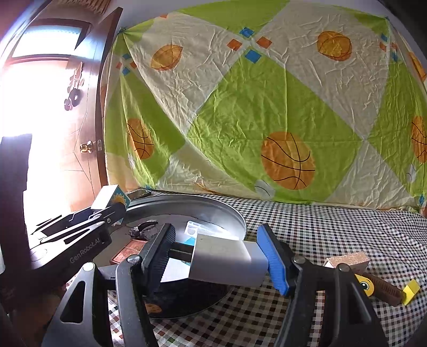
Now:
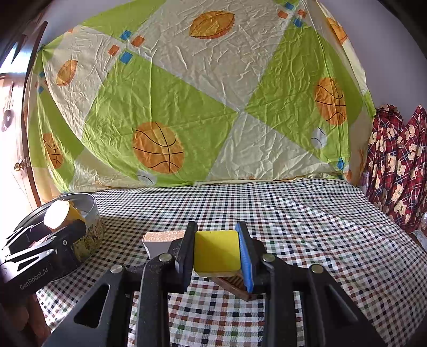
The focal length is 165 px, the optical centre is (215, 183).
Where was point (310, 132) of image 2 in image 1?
[406, 167]
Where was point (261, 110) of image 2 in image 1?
[378, 141]
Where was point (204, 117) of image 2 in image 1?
[336, 139]
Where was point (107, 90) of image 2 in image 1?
[231, 85]
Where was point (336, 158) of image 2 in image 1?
[419, 193]
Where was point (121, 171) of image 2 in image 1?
[236, 178]
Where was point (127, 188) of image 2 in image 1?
[236, 197]
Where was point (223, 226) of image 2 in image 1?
[361, 249]
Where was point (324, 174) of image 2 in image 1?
[409, 207]
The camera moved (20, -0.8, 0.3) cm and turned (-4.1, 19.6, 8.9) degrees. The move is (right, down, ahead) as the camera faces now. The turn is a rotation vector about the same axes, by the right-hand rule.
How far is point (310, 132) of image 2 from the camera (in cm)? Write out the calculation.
Same point in image 1: (406, 167)
Lens distortion: too large to triangulate
Estimated depth ≈ 41.3 cm
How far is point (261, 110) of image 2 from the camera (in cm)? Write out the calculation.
Same point in image 1: (378, 141)
Lens distortion: too large to triangulate
Estimated depth ≈ 40.0 cm
